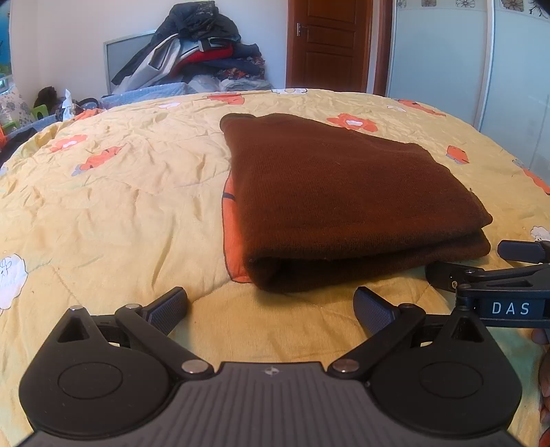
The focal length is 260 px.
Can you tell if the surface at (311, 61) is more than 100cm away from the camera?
Yep
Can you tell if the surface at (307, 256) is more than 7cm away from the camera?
Yep
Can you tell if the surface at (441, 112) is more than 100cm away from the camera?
Nope
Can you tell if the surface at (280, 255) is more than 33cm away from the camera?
Nope
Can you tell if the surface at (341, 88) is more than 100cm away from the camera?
Yep
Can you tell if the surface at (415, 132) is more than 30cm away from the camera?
Yep
